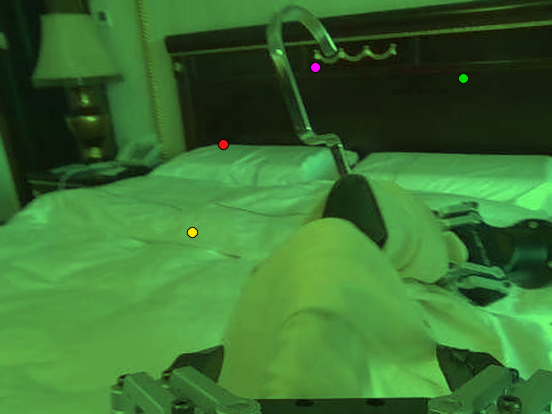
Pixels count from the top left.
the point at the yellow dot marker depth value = 1.30m
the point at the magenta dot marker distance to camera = 2.10m
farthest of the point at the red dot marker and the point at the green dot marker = the point at the red dot marker
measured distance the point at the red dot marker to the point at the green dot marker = 1.17m
